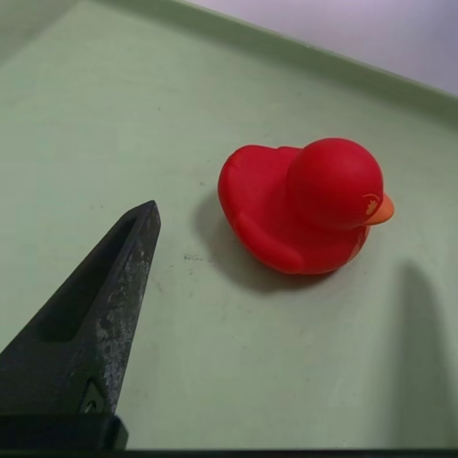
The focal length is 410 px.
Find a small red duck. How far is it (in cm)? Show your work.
Location: (305, 199)
Endpoints: (301, 148), (312, 273)
Size in the image = √((312 − 301)² + (273 − 148)²) = 125 px
True size ≈ 3.7 cm
Distance = focal length × true size ÷ size in the image = 410 × 3.7 ÷ 125 = 12.1 cm
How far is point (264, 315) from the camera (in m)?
0.129
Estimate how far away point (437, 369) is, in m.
0.126
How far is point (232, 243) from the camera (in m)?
0.140
